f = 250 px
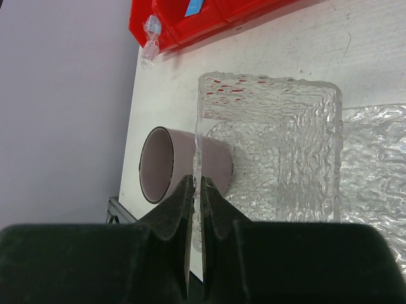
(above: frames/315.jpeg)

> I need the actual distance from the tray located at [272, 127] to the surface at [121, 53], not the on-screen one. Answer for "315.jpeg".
56.2 cm
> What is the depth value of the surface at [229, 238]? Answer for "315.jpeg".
4.0 cm
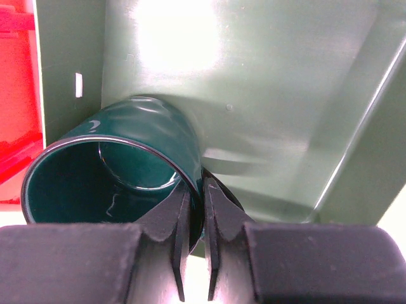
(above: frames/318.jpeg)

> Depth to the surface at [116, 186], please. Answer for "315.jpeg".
71.4 cm
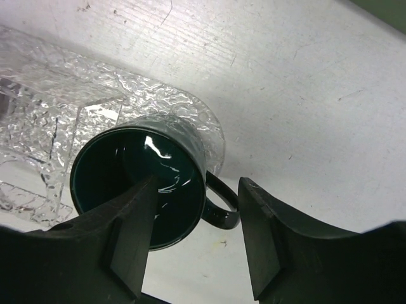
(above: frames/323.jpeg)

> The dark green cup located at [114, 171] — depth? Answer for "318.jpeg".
19.4 cm
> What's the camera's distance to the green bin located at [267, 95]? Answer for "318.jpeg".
17.3 cm
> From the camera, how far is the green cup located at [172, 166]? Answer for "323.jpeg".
24.0 cm
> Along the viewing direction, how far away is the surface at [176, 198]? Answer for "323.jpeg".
21.8 cm
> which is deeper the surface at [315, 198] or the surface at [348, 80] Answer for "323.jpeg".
the surface at [315, 198]
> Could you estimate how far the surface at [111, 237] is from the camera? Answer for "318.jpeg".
3.2 cm
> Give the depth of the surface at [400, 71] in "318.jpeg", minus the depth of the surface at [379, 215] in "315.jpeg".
-2.4 cm
